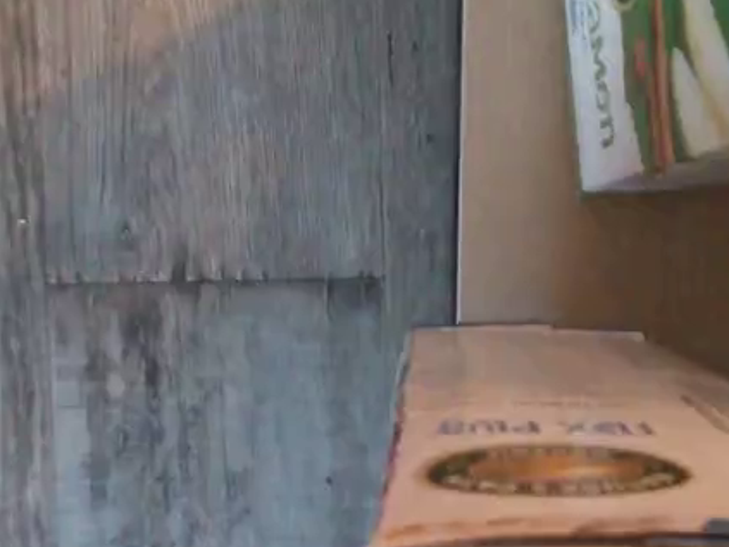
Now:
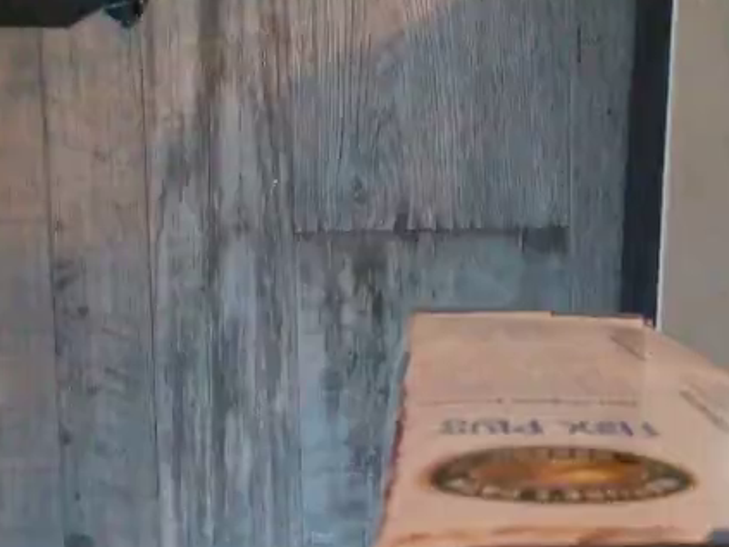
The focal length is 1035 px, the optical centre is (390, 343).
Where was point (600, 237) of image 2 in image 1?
[423, 289]
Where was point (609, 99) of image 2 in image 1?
[429, 121]
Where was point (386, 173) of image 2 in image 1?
[160, 212]
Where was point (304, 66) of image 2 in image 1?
[55, 82]
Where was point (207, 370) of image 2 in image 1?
out of view
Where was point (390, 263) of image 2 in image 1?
[166, 321]
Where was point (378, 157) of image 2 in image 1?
[149, 193]
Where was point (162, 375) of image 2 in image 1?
out of view
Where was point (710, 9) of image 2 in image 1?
[508, 4]
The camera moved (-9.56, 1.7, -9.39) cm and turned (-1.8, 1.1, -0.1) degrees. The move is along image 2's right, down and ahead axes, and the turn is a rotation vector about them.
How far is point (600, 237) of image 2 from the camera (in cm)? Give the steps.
Same point in image 1: (423, 289)
Lens distortion: small
Without the rotation = (423, 289) rotated by (1.8, -1.1, 0.1) degrees = (403, 256)
Disparity in x = 403 - 600 = -197 px
Pixels from centre = 403 - 390 = 13 px
Depth = (focal length * move right - pixels from centre * move ahead) / disparity = (1035 * (-9.56) - 13 * (-9.39)) / (-197) = (-9894.6 - (-122.07)) / (-197) = -9772.53 / (-197) = 49.6 cm
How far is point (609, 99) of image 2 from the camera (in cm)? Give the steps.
Same point in image 1: (429, 121)
Lens distortion: small
Without the rotation = (429, 121) rotated by (1.8, -1.1, 0.1) degrees = (410, 87)
Disparity in x = 410 - 609 = -199 px
Pixels from centre = 410 - 390 = 20 px
Depth = (focal length * move right - pixels from centre * move ahead) / disparity = (1035 * (-9.56) - 20 * (-9.39)) / (-199) = (-9894.6 - (-187.8)) / (-199) = -9706.8 / (-199) = 48.8 cm
